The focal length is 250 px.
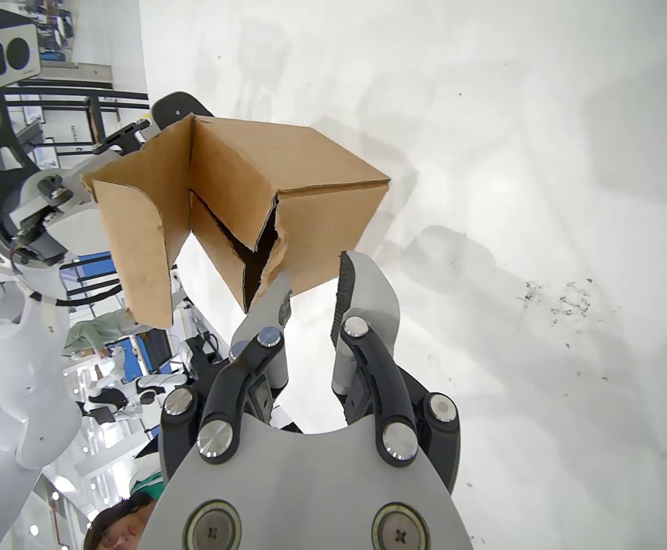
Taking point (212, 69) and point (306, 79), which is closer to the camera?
point (306, 79)

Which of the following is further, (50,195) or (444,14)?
(50,195)

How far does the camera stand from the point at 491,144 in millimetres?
104

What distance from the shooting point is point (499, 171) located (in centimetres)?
10.5

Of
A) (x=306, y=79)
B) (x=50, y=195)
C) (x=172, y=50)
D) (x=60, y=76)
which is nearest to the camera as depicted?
(x=50, y=195)

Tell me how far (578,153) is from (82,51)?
4778 mm

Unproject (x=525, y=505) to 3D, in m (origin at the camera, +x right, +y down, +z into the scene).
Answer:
(0.121, 0.139, 0.133)

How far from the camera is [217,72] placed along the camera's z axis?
241 millimetres

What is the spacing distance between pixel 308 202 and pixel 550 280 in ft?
0.357

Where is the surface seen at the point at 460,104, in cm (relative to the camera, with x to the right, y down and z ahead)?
(6.3, -7.4, 10.8)

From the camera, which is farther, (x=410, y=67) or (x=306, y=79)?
(x=306, y=79)

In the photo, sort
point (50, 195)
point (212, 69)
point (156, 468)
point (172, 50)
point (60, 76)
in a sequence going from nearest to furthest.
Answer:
1. point (50, 195)
2. point (212, 69)
3. point (172, 50)
4. point (156, 468)
5. point (60, 76)

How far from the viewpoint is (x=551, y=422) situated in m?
0.114

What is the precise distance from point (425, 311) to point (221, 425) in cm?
12.7

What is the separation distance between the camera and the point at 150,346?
292.6 centimetres

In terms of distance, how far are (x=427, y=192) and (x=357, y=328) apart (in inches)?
3.48

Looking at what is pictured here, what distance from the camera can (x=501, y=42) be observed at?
0.295ft

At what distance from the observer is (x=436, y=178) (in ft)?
0.412

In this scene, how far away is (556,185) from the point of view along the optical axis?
92 mm

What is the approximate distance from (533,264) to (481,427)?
0.103 metres

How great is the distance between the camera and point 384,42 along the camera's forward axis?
0.123m

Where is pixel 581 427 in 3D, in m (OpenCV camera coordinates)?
(0.121, 0.073, 0.105)

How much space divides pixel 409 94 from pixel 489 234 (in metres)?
0.080
